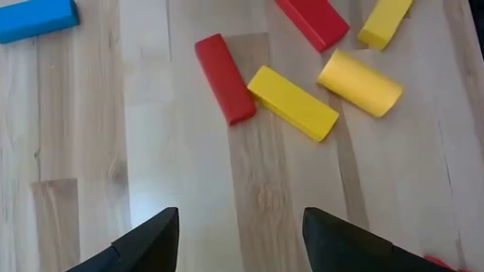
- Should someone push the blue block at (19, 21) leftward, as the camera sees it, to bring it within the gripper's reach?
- No
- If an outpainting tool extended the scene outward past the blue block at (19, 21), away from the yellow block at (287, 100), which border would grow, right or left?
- Left
